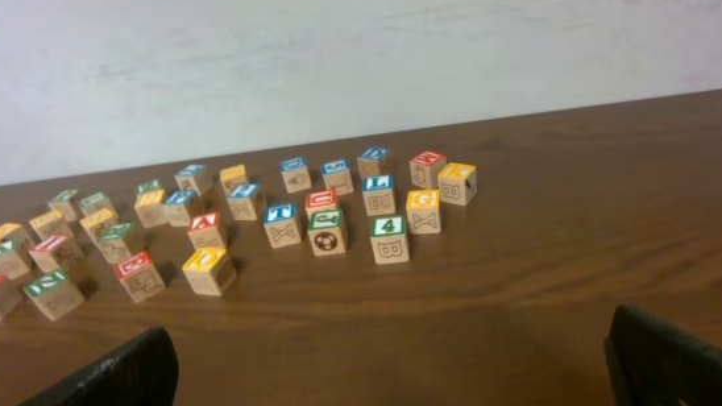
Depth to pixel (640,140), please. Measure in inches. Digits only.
18.8
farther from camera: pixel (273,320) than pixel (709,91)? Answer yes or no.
no
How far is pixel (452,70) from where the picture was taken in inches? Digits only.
22.4
